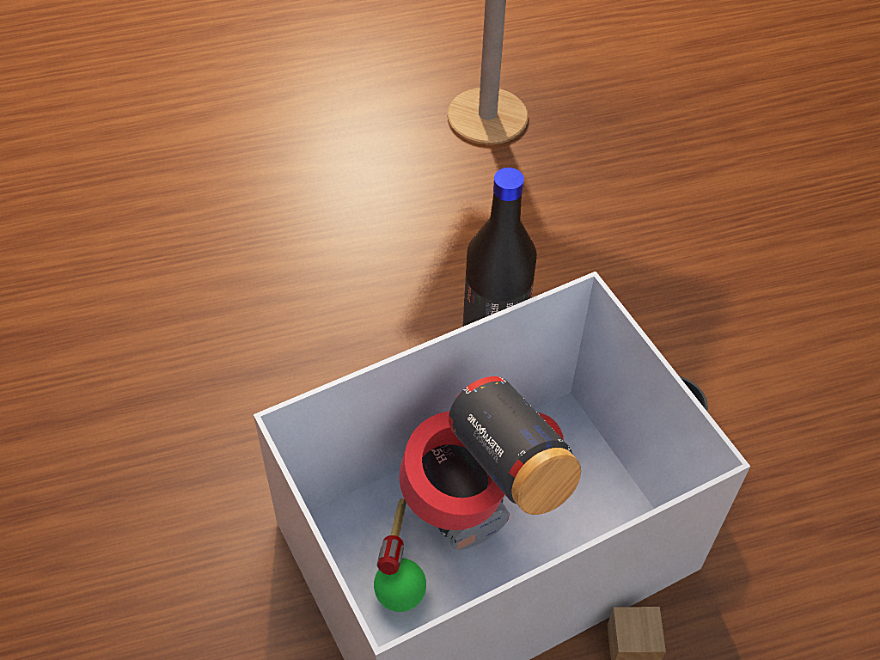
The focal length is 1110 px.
Q: distance between the block @ column 636, row 633 and the jar @ column 515, row 445?
[A] 0.149 m [B] 0.247 m
B
The block @ column 636, row 633 is how far from the camera?
[A] 4.008 m [B] 7.666 m [C] 2.096 m [D] 1.096 m
D
Tell me how far it is between the spot at pixel column 113, row 298 and the bottle @ column 500, row 254.
[A] 0.527 m [B] 0.994 m
A
What's the distance to the spot at pixel column 392, row 558 from the camera position?
[A] 1.105 m [B] 0.518 m [C] 0.114 m [D] 0.243 m
A
Give the depth of the spot at pixel column 798, row 168 relative to the camera.
[A] 3.065 m [B] 0.787 m [C] 0.399 m [D] 1.553 m
D
Give an estimate of the distance between the spot at pixel column 436, row 201 and the spot at pixel column 345, row 545.
[A] 0.277 m [B] 0.519 m
B
depth from camera for the bottle @ column 500, row 254
[A] 0.626 m [B] 4.062 m [C] 1.168 m [D] 2.178 m
C
